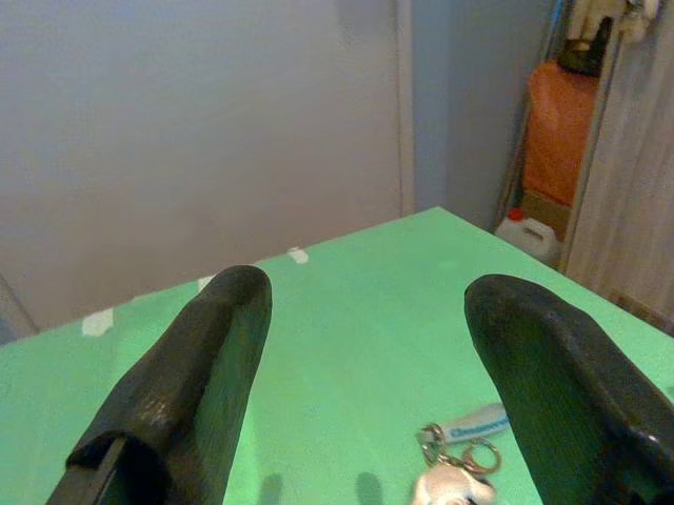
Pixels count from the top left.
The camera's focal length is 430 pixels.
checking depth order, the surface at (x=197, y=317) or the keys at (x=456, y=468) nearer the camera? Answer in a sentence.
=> When the surface at (x=197, y=317) and the keys at (x=456, y=468) are compared by distance to the camera, the closer is the surface at (x=197, y=317).
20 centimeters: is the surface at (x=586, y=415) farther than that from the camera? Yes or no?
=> No
